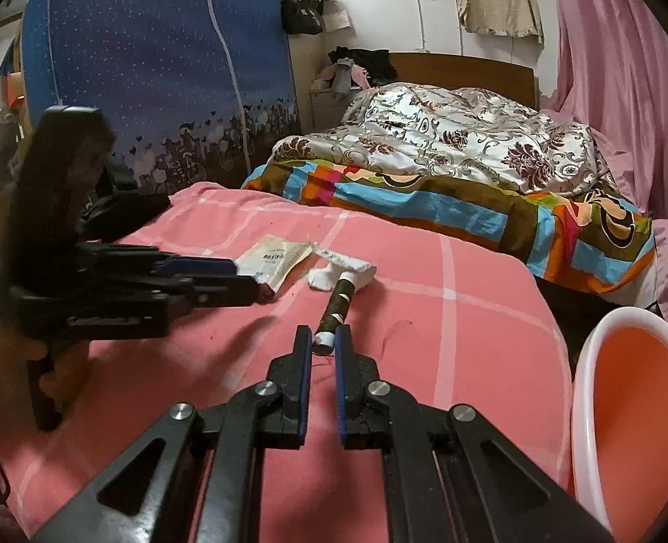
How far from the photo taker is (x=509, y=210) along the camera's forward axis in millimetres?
462

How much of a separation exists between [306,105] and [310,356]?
2191 millimetres

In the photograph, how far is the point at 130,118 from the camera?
0.632m

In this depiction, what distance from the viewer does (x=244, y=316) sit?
171mm

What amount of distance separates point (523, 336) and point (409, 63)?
2486 mm

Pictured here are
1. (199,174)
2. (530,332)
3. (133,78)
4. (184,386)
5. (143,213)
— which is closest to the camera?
(184,386)

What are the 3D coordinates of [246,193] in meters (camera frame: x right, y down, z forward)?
(-0.121, -0.109, 0.359)

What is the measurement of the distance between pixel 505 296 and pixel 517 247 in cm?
38.3

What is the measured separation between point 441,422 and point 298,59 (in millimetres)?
2268

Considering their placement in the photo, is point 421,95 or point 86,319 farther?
point 421,95

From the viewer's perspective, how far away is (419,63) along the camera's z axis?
1757 mm

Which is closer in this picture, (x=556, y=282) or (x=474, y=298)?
(x=474, y=298)

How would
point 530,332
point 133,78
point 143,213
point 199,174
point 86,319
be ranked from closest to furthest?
point 86,319, point 530,332, point 143,213, point 133,78, point 199,174

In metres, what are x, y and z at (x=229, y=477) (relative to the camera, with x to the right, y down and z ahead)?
(-0.023, 0.046, 0.045)

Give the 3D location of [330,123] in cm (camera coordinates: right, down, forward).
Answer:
(-2.0, -115.9, 195.4)

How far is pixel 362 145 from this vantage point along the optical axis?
2.437 feet

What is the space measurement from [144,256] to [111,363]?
0.082 m

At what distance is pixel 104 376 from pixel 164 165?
3.120ft

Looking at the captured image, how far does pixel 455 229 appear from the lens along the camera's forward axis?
0.525 meters

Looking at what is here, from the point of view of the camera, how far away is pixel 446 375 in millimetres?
130

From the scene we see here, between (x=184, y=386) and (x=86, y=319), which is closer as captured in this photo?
(x=86, y=319)

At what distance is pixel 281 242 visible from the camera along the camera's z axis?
0.232 m

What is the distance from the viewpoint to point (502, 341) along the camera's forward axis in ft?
0.478
